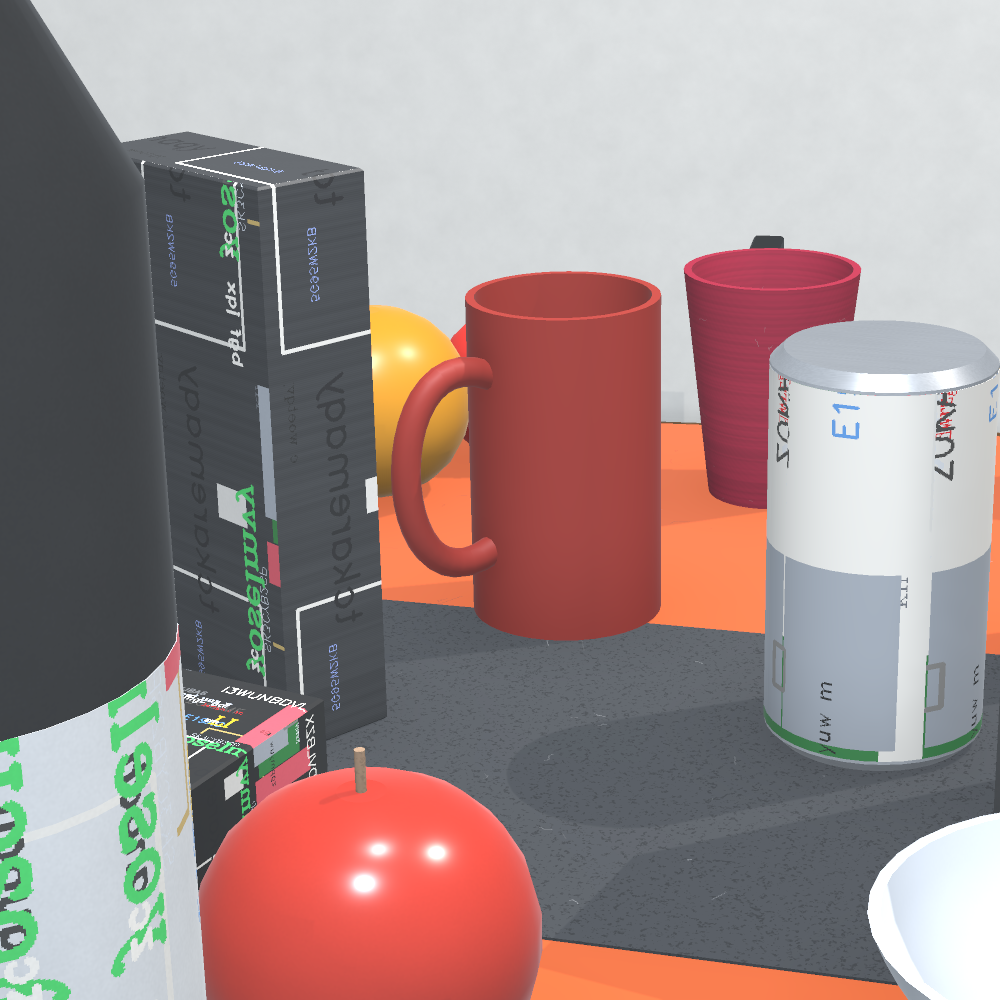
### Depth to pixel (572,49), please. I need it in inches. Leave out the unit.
154.8

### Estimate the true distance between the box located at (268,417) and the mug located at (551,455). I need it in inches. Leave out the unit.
4.9

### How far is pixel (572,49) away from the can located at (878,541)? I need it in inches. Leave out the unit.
132.6

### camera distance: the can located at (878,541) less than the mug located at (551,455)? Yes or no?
yes

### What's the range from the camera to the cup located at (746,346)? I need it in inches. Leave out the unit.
34.4

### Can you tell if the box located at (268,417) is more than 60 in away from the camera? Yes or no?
no

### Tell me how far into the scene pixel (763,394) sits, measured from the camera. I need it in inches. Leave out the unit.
34.7

